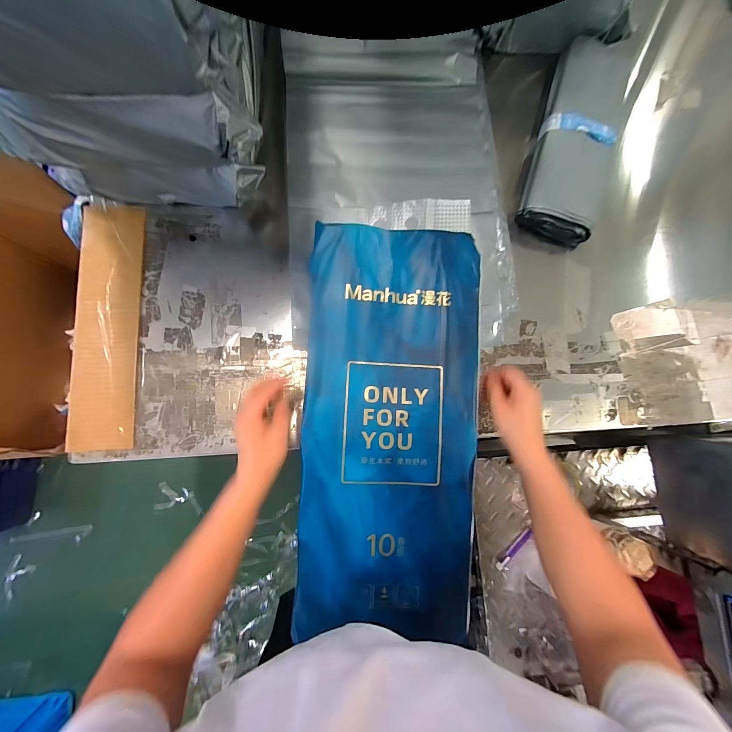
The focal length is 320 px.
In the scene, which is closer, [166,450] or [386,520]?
[386,520]

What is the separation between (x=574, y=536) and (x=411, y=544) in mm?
184

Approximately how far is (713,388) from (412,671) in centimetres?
66.9

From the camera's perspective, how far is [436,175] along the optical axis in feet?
1.857

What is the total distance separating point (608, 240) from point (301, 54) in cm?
154.6

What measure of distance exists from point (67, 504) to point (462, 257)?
149.5cm

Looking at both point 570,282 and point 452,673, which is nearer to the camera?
point 452,673

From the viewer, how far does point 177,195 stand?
0.515 m

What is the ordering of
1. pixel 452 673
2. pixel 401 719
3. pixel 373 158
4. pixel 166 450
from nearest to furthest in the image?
pixel 401 719
pixel 452 673
pixel 166 450
pixel 373 158

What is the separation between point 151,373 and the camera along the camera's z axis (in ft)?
1.591

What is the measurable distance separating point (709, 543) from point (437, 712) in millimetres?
616

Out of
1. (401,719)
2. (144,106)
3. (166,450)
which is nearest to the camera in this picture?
(401,719)

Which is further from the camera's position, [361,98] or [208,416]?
[361,98]

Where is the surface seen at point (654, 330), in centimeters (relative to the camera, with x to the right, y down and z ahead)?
(50.4, -6.2, 55.7)

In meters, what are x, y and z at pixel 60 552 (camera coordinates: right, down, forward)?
(-1.035, 0.631, 1.080)

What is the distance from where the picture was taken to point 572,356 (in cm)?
54.9

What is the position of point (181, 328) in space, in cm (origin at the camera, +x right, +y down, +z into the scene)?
(-29.0, -5.8, 50.0)

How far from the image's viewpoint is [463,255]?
425 mm

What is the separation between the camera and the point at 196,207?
537 millimetres

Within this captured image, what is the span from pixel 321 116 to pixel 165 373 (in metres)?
0.499

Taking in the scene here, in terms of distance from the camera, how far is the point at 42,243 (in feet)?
2.030

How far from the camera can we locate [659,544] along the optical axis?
59.8 cm

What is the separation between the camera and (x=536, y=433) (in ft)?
1.323
